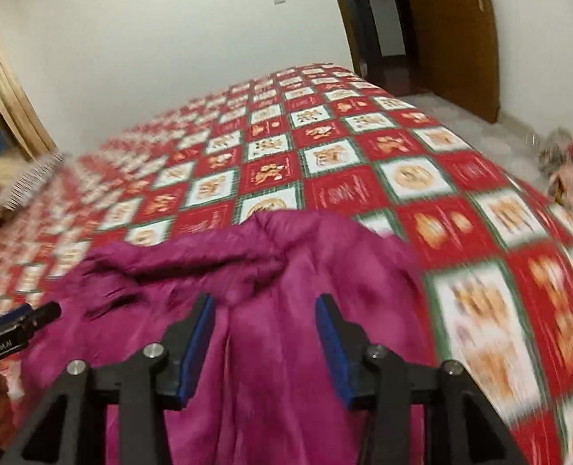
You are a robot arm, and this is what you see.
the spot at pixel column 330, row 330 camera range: 9.7 centimetres
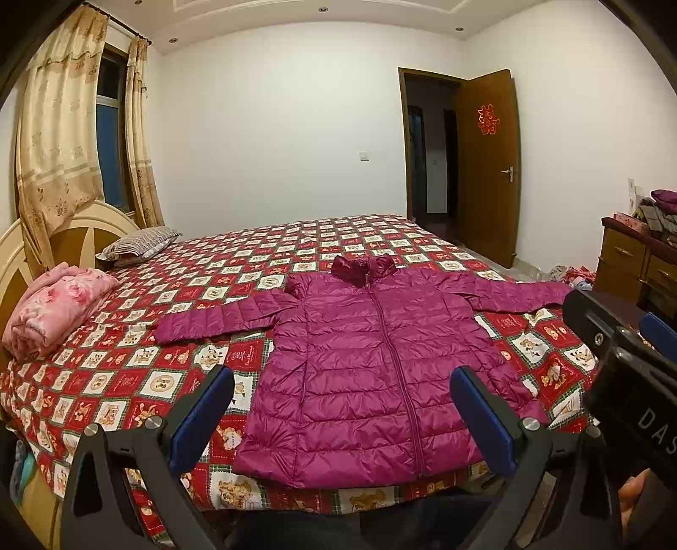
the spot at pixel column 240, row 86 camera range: 177.0 centimetres
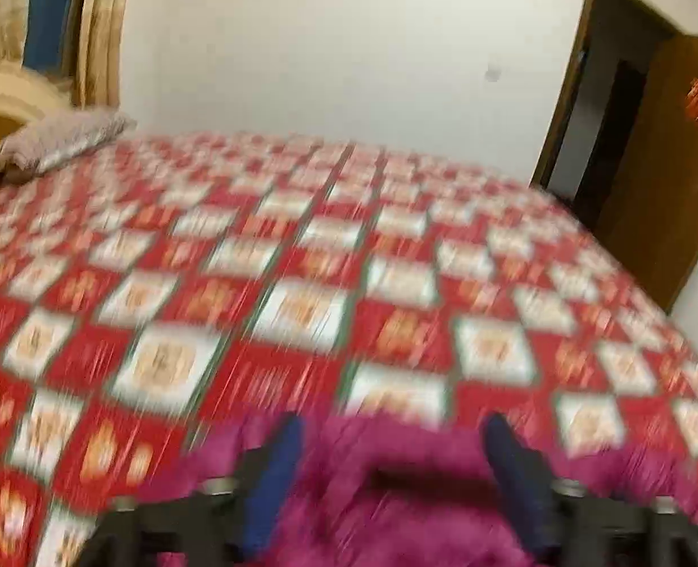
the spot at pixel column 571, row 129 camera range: 296.7 centimetres
